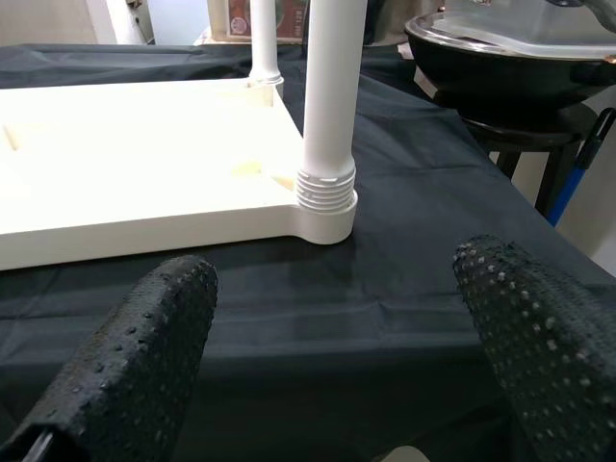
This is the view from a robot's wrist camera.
How far is the surface at (395,307) from where the picture was taken, in inches? Just the number. Answer: 10.6
I'd like the distance from the camera to the surface at (173,275). Give it in inches. Just the number. Answer: 3.2
How far into the scene is the surface at (401,239), counting from the camera, in inches? Just the number. Answer: 12.7
